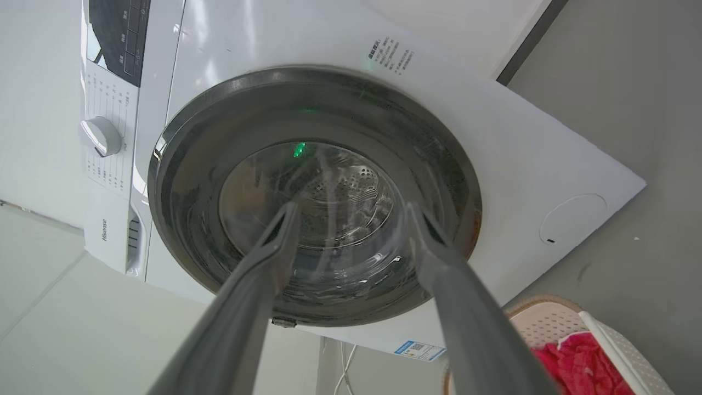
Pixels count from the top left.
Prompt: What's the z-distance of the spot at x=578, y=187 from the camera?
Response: Around 43.6 cm.

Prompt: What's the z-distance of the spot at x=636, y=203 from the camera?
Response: Around 42.9 cm.

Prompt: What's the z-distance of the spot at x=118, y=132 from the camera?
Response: Around 38.9 cm.

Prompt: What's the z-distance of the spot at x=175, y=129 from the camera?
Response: Around 32.4 cm.

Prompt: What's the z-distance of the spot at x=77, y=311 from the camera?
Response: Around 101.4 cm.

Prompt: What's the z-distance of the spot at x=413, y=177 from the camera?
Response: Around 37.1 cm.

